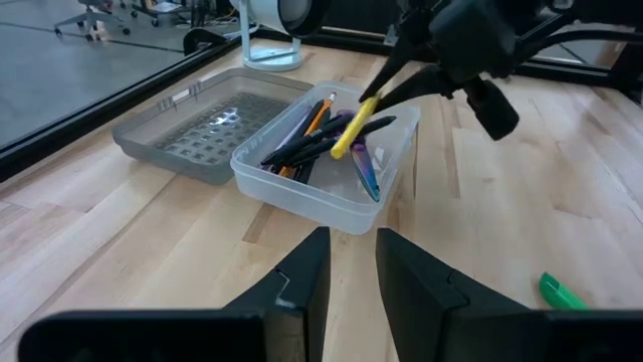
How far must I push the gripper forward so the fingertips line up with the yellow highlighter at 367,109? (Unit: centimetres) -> 19.4
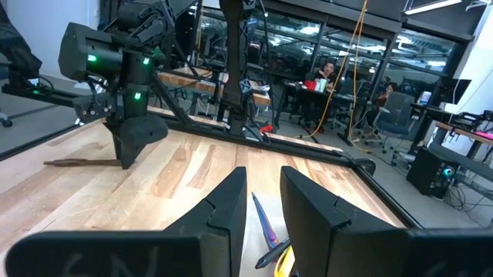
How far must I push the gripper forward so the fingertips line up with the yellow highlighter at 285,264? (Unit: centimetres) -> 11.7
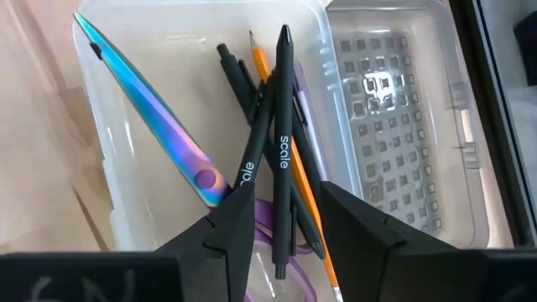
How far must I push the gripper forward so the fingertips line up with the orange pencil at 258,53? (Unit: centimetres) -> 9.1
